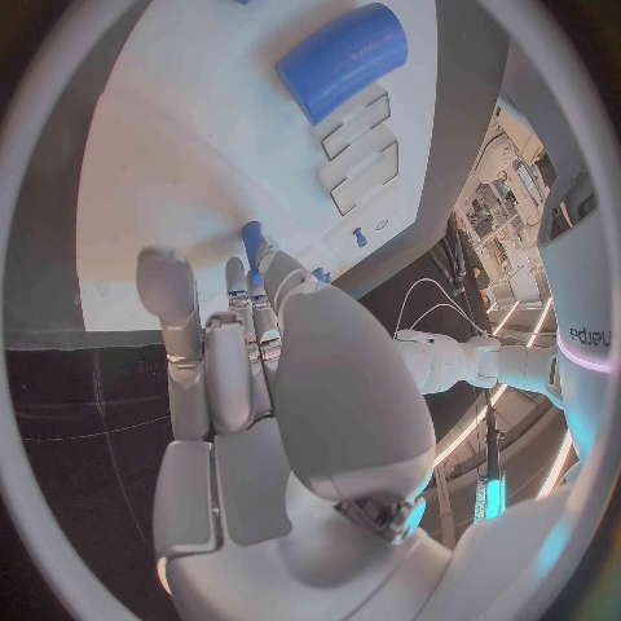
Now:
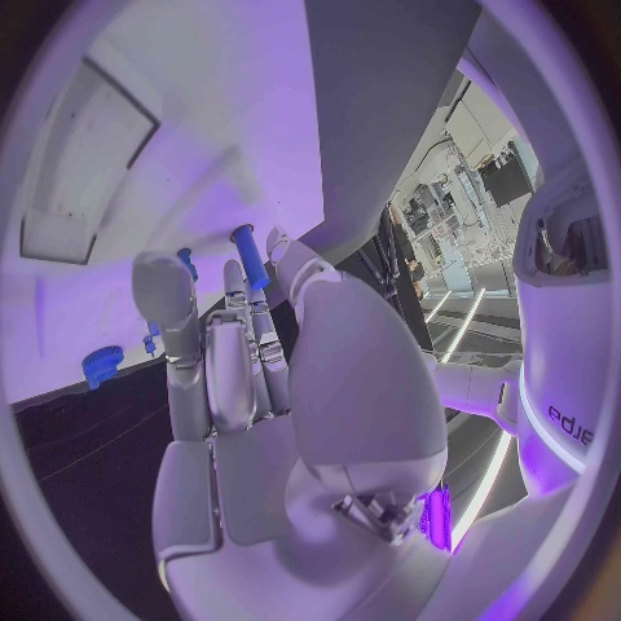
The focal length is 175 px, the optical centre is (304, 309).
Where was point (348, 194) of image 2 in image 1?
[430, 204]
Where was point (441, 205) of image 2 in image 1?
[504, 204]
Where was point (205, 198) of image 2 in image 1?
[376, 202]
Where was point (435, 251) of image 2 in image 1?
[501, 256]
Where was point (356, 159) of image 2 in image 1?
[437, 182]
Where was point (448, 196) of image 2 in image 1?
[510, 194]
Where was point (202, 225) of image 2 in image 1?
[368, 216]
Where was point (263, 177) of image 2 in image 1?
[397, 195]
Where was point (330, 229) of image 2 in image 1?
[415, 229]
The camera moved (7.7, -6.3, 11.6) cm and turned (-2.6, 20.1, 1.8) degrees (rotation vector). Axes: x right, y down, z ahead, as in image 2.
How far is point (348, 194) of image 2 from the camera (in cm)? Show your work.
Same point in image 1: (430, 204)
Lens distortion: too large to triangulate
Depth by eye ≈ 20.6 cm
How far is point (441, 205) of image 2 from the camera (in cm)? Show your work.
Same point in image 1: (504, 204)
Lens distortion: too large to triangulate
Depth by eye ≈ 249.8 cm
